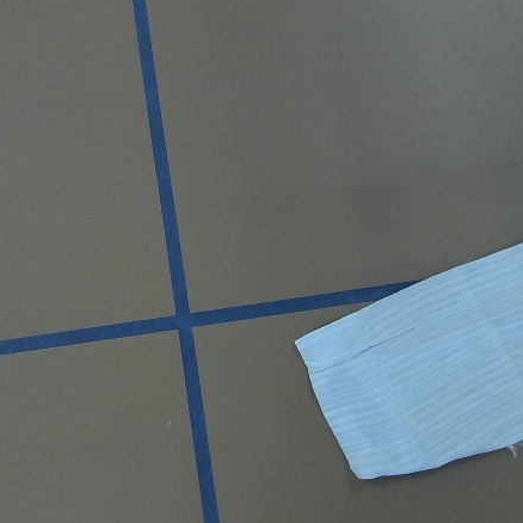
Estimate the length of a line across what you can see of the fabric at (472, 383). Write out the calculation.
True span ≈ 12.0 cm
Edge pixels: (435, 276), (495, 448)
Span in the image = √((495 − 435)² + (448 − 276)²) = 182 px
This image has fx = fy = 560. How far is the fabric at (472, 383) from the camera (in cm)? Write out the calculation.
Depth = focal length × true span ÷ span in the image = 560 × 12.0 ÷ 182 = 36.9 cm
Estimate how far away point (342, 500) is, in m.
0.364
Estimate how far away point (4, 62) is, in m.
0.420
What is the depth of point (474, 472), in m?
0.367
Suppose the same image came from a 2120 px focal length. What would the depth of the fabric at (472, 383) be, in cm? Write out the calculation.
Depth = focal length × true span ÷ span in the image = 2120 × 12.0 ÷ 182 = 139.8 cm
